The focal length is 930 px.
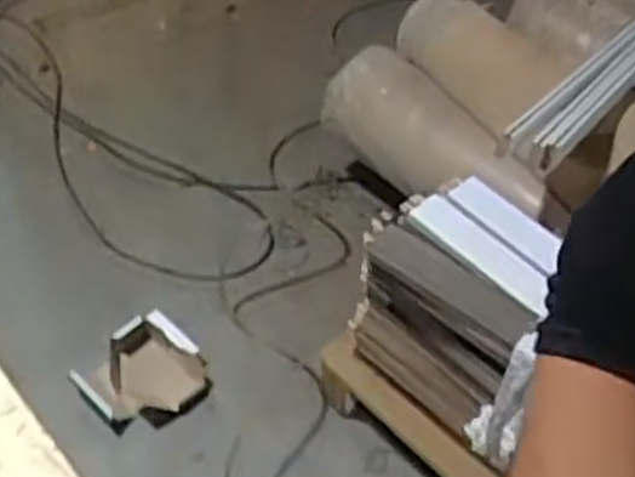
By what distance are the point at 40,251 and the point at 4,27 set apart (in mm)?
671

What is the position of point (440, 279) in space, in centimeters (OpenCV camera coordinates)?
(14.5, 4.8, 113.2)

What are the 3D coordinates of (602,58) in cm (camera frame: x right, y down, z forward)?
(42.1, -26.7, 140.5)

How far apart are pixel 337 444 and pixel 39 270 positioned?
1.866 ft

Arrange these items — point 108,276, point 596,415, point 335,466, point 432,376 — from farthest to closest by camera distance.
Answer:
point 108,276, point 335,466, point 432,376, point 596,415

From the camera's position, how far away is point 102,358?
1.497 metres

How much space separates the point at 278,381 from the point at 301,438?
3.70 inches

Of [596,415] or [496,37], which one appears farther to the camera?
[496,37]

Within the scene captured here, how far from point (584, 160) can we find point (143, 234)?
752 mm

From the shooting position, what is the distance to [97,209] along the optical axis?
5.466 ft

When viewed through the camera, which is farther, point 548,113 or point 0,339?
point 0,339

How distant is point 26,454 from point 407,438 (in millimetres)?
904

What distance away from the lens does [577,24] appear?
1.720m

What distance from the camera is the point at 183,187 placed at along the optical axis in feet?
5.772

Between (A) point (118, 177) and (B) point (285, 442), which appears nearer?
(B) point (285, 442)

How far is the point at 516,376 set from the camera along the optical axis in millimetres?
1107

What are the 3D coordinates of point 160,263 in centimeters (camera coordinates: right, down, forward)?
(-27.5, 4.5, 161.9)

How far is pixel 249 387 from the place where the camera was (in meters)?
1.488

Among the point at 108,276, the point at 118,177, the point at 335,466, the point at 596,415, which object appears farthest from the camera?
the point at 118,177

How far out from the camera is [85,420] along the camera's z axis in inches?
55.90

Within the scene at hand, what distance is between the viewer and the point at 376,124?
1638 mm

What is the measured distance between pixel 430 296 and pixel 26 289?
723mm

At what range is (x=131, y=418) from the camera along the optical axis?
1437 millimetres
